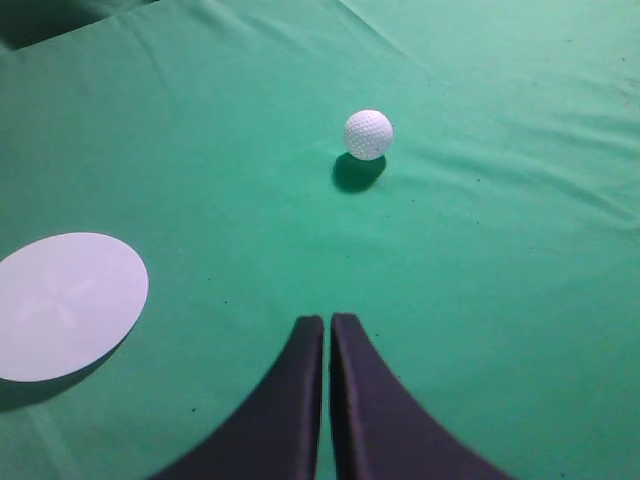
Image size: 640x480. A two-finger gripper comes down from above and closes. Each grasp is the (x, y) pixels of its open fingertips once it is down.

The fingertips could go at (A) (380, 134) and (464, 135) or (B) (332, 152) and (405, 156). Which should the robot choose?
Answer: B

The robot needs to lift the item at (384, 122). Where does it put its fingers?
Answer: [[323, 146], [417, 152]]

